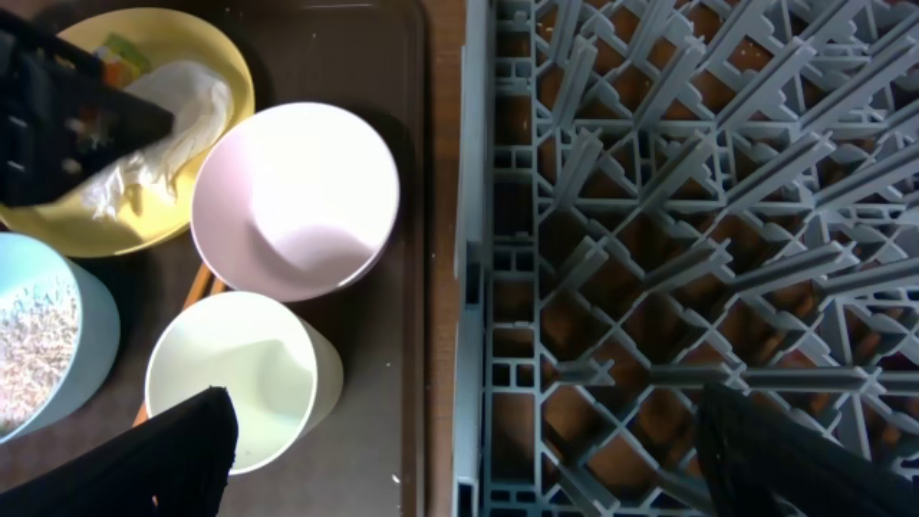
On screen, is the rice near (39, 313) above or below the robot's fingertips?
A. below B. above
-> B
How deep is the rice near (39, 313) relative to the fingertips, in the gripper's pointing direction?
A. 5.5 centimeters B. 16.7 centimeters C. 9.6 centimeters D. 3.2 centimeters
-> B
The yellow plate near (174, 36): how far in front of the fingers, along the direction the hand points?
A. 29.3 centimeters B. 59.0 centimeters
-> A
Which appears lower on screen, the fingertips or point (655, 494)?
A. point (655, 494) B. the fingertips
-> A
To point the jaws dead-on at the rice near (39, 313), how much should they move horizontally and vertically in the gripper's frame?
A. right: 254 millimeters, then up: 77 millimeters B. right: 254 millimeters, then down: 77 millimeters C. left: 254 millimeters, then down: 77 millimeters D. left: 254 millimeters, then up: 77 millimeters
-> C
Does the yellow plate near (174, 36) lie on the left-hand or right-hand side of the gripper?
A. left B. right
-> A
